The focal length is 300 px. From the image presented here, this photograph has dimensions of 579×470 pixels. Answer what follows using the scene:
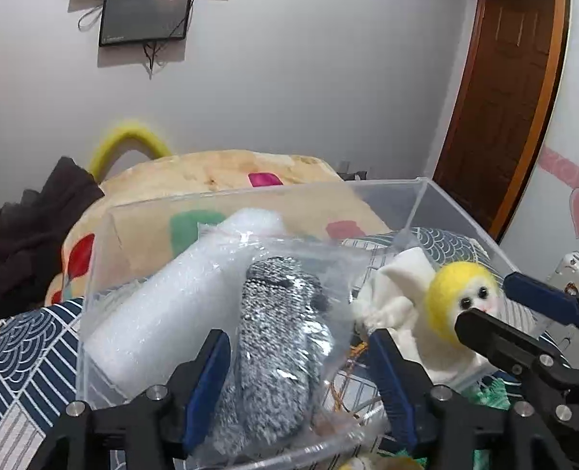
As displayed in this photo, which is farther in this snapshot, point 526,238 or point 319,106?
point 319,106

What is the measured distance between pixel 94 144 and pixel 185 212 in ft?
4.542

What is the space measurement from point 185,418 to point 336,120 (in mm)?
1805

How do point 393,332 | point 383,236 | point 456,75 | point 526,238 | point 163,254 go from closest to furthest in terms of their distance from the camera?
point 393,332
point 163,254
point 383,236
point 526,238
point 456,75

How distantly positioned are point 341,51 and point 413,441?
5.799 ft

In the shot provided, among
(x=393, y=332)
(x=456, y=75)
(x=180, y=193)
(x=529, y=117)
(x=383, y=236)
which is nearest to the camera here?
(x=393, y=332)

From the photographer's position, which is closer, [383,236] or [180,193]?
[383,236]

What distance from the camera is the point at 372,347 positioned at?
0.102 meters

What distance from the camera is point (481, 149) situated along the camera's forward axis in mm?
1706

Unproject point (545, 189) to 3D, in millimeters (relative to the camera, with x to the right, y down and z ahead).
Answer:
(1089, -232, 903)

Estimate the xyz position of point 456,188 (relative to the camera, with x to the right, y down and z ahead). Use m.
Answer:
(1.260, -0.383, 1.974)

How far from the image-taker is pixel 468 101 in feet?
5.684

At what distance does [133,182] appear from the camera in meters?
0.607

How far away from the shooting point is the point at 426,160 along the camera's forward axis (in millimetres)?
2184

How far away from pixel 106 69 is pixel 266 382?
4.836 feet

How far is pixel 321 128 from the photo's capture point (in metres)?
1.667

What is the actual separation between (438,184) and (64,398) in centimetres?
248.1

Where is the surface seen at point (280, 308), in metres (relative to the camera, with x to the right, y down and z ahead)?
(-0.003, 0.026, 0.102)

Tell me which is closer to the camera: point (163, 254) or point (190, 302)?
point (190, 302)

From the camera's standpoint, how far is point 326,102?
1.578 m

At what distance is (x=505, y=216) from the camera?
1088mm

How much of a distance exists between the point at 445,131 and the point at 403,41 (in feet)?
2.691

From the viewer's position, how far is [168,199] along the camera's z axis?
0.582 ft
